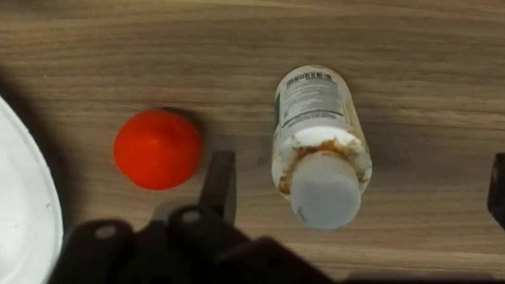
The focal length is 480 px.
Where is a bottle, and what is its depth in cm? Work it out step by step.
Pixel: (313, 106)
Edges: (272, 145), (369, 150)
Size in the image = √((369 - 272)² + (150 - 145)²) = 97 px
Real size ≈ 4.0 cm
Distance = focal length · real size / size in the image = 480 · 4.0 / 97 = 19.8 cm
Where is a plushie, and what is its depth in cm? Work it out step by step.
Pixel: (157, 149)
Edges: (113, 150), (202, 150)
Size in the image = 202 - 113 = 89 px
Real size ≈ 4.5 cm
Distance = focal length · real size / size in the image = 480 · 4.5 / 89 = 24.3 cm
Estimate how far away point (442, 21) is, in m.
0.245
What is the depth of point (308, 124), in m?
0.194
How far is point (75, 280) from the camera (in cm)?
9.2
